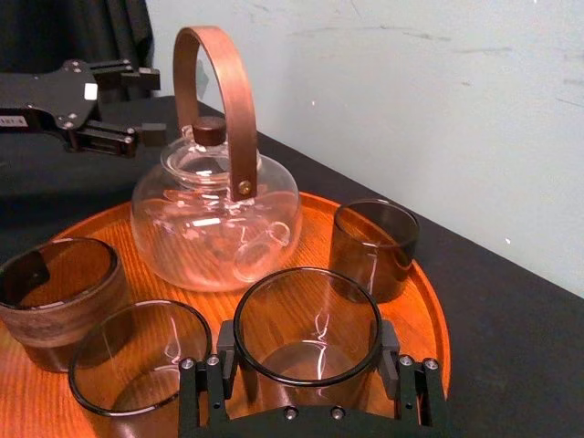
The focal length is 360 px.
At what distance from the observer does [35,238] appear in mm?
349

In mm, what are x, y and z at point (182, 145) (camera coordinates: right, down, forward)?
(-88, -63, 284)

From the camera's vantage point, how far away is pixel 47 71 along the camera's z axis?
2.723ft

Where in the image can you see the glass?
(308, 332)

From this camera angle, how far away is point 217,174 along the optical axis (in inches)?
10.30

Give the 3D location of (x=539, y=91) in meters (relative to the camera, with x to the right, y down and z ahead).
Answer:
(0.201, -0.109, 0.291)

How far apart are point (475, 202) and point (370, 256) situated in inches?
6.75

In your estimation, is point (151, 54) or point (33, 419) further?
point (151, 54)

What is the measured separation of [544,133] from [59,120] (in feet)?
1.272

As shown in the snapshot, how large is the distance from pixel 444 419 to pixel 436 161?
303mm

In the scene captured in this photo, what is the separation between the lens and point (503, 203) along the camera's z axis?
13.54 inches

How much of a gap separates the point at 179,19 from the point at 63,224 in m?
0.559

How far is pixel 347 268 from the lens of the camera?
0.925 ft

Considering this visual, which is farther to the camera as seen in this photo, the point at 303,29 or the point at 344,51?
the point at 303,29

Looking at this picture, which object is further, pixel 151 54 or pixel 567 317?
pixel 151 54

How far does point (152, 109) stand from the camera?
72.5 cm

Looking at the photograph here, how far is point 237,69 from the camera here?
21.7 centimetres

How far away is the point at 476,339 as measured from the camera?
263 millimetres
